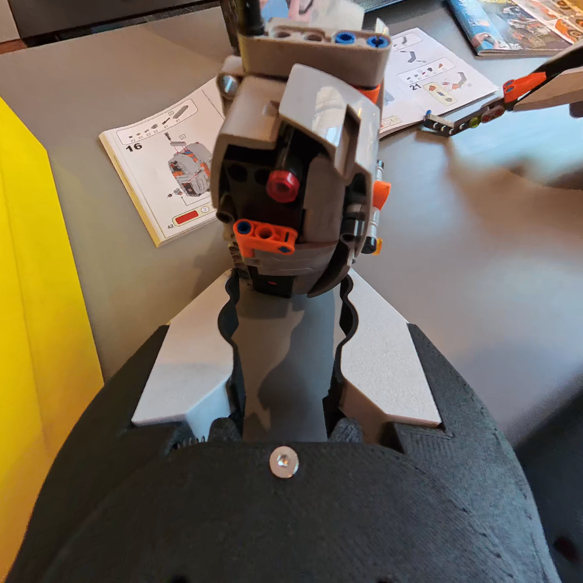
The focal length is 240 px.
Q: How far is the tall yellow box at pixel (x=34, y=284) from me, looking through this camera? Reply in plain English.
A: About 11.6cm.
Q: In this picture, how far from the camera is the flat grey table at pixel (x=457, y=284)? Reply in plain English.
A: I'd say 17.3cm.
Q: Give me the range from the camera to the surface at (x=194, y=255). Reply in plain English.
A: It's 17.3cm away.
